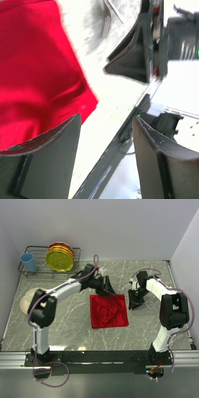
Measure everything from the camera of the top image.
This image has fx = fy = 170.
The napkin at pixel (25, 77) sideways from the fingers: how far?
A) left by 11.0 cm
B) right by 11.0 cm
A
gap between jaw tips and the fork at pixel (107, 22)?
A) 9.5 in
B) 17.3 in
A
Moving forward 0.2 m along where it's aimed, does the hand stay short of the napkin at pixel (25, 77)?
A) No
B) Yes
A
